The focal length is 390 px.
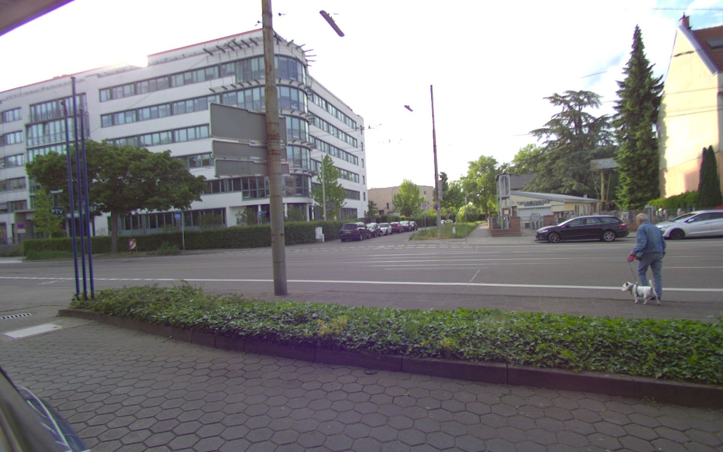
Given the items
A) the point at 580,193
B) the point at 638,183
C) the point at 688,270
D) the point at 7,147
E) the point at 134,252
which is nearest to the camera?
the point at 688,270

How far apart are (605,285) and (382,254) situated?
41.2 ft

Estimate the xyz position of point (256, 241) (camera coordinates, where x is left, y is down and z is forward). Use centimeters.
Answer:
(877, 127, 3213)

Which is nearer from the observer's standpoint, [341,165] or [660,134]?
[660,134]

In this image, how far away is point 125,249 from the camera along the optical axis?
3668 centimetres

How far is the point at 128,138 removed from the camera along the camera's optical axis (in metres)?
46.5

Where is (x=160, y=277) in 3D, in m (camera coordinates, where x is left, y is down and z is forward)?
(8.23, 2.05, 15.68)

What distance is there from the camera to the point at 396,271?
13.2 metres

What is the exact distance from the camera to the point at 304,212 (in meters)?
43.5

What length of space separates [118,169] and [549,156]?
229ft

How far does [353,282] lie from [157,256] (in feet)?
81.7

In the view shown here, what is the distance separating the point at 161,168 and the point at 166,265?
11868 millimetres

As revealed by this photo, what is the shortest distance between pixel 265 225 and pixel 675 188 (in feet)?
124

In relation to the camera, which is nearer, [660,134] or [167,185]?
[167,185]

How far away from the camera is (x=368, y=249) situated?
25.4 meters

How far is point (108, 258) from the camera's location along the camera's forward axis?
103 ft

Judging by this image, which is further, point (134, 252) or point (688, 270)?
point (134, 252)

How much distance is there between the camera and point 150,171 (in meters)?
30.1

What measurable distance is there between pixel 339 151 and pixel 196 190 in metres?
31.7

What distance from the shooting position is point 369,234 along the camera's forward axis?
36.9 meters

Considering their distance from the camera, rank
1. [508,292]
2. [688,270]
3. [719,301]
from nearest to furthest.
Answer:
1. [719,301]
2. [508,292]
3. [688,270]

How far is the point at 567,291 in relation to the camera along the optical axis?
8.75 meters

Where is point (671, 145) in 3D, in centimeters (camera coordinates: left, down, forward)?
(-2773, -703, 3483)
